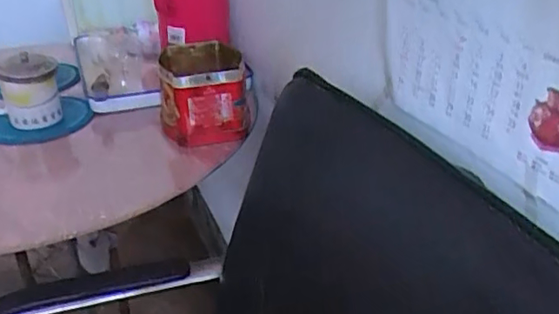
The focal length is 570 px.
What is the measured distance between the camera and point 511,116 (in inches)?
17.09

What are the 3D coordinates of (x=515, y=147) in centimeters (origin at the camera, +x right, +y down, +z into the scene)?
(17.9, -0.7, 43.5)

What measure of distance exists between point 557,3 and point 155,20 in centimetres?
90.3

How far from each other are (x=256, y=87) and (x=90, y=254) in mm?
435

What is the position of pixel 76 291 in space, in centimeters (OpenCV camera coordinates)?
(-24.5, 16.3, 68.2)

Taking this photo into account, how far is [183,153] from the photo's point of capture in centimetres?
80.8

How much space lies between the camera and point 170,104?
804mm

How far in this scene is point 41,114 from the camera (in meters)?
0.861

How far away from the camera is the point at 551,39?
0.392 m

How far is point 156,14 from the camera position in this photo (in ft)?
3.646

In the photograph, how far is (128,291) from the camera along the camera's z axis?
697 millimetres

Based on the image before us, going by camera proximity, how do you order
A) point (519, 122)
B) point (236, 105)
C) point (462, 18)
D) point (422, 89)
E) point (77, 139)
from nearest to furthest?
point (519, 122), point (462, 18), point (422, 89), point (236, 105), point (77, 139)

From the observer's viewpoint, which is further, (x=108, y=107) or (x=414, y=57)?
(x=108, y=107)

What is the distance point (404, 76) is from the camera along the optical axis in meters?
0.555

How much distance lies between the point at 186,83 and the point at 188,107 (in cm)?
4.5

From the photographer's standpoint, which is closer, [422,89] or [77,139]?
[422,89]

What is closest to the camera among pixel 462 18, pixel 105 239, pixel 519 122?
pixel 519 122

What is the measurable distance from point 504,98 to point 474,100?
0.110 feet

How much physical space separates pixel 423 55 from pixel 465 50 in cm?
5.8

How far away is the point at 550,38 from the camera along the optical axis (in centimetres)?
39.2

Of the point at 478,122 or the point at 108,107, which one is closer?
the point at 478,122

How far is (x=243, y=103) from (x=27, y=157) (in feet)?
1.166

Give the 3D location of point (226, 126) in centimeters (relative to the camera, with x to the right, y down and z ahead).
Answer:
(-7.6, -4.3, 80.8)
